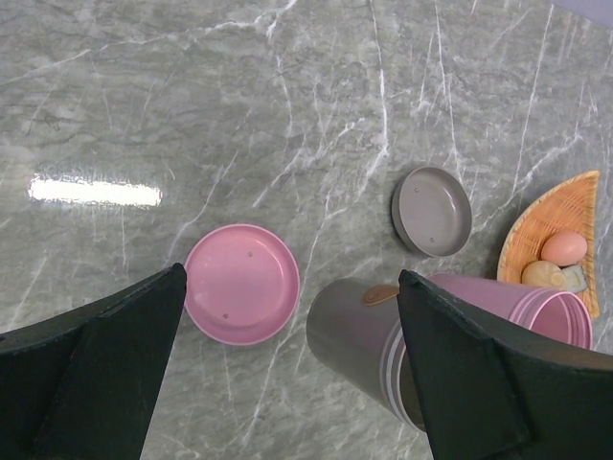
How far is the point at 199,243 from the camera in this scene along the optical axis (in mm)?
346

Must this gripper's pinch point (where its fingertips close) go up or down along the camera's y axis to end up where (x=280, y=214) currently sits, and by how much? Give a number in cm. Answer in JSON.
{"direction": "up", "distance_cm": 3.7}

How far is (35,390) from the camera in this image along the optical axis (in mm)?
69

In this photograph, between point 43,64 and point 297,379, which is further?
point 297,379

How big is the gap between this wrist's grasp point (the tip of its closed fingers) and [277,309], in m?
0.236

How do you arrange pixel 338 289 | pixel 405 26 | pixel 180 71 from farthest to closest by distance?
pixel 405 26 > pixel 338 289 > pixel 180 71

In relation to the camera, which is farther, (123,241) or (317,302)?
(317,302)

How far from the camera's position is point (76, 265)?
319 mm

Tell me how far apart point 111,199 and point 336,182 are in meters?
0.228

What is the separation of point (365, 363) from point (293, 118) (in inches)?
10.00

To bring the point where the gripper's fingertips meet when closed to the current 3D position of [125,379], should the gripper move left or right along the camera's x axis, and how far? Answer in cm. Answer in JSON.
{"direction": "left", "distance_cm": 4.4}

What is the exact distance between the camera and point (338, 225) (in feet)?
1.389

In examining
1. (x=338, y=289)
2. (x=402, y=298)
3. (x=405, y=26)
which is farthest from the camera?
(x=405, y=26)

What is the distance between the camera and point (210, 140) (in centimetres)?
36.3

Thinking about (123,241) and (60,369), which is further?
(123,241)

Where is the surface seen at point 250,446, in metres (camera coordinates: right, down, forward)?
(-0.057, 0.222, 0.386)

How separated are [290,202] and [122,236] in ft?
0.544

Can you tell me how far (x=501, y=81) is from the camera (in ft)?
1.733

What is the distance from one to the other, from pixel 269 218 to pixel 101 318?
0.301 metres

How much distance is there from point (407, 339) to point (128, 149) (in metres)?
0.300

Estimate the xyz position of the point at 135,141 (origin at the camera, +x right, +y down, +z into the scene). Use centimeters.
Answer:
(-15.3, -8.2, 33.6)

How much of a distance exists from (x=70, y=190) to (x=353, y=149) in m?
0.286

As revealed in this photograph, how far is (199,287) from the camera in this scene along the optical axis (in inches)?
13.83

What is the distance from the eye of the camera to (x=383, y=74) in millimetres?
445

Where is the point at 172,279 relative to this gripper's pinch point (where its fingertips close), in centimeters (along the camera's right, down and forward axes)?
(-4.3, 0.0, -1.2)

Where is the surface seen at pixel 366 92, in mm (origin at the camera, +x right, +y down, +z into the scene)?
(71, -163, 436)

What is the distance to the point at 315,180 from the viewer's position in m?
0.411
